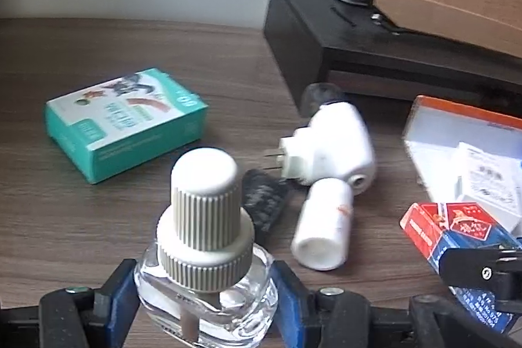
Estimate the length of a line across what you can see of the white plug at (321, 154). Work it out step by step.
Physical span ≈ 6.7 cm
Opposite edges: (280, 167), (370, 140)
Span in the image = √((370 - 280)² + (167 - 140)²) = 94 px
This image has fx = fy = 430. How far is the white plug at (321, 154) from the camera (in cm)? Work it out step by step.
Depth = focal length · physical span / span in the image = 430 · 6.7 / 94 = 30.6 cm
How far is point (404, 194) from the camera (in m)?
0.325
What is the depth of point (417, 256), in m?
0.277
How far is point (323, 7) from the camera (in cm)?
40.8
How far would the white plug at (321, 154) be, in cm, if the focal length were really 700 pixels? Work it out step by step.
Depth = focal length · physical span / span in the image = 700 · 6.7 / 94 = 49.9 cm
